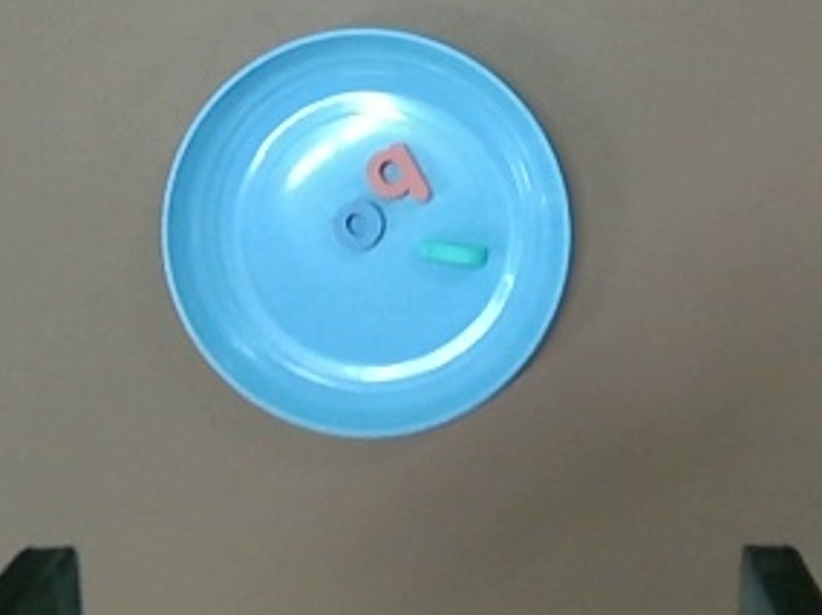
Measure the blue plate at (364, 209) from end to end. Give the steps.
Real size ~ 19.6 cm
Edge pixels: (367, 30), (367, 434)
Size in pixels = 434 - 30 = 404 px
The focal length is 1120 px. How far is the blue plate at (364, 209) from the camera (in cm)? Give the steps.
Depth = focal length * real size / size in pixels = 1120 * 19.6 / 404 = 54.3 cm
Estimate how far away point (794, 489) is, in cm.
55.9
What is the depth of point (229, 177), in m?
0.553
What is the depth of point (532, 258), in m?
0.545
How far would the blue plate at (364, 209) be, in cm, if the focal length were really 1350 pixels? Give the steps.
Depth = focal length * real size / size in pixels = 1350 * 19.6 / 404 = 65.5 cm
